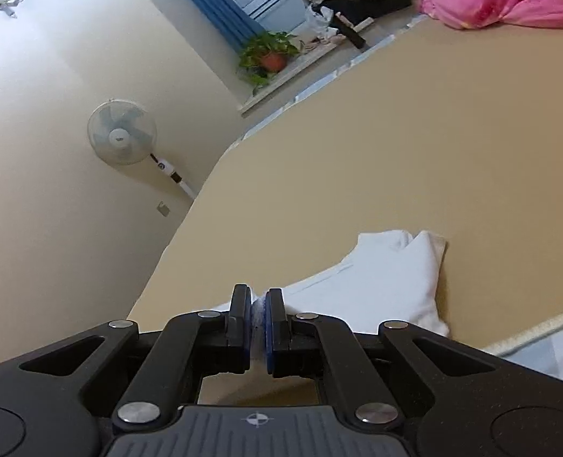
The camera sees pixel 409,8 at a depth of 76 inches.
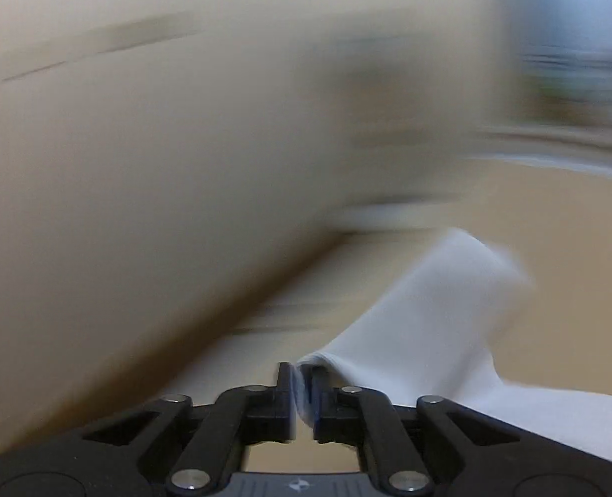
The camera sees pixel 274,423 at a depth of 4 inches.
